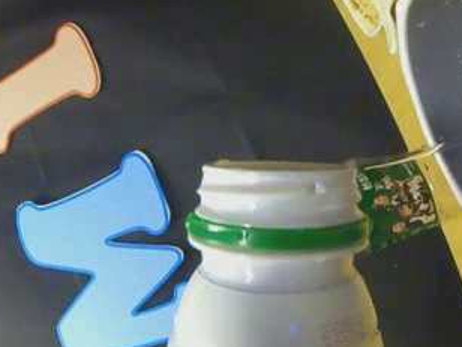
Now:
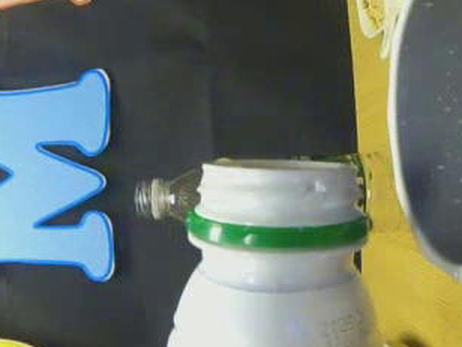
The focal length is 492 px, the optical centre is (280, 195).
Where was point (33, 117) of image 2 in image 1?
[92, 216]
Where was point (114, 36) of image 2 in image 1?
[137, 115]
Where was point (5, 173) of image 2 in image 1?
[86, 276]
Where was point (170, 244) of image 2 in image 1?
hidden
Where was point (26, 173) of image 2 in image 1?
[106, 269]
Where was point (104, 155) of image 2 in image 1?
[170, 229]
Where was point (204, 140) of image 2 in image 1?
hidden
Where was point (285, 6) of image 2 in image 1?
[281, 32]
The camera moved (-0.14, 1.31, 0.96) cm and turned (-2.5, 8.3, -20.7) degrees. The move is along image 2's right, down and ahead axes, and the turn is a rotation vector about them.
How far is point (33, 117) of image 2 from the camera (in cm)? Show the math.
Match in image 1: (92, 216)
Lens distortion: too large to triangulate
Estimated depth ≈ 71.0 cm
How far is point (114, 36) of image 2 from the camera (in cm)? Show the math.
Match in image 1: (137, 115)
Lens distortion: too large to triangulate
Estimated depth ≈ 72.5 cm
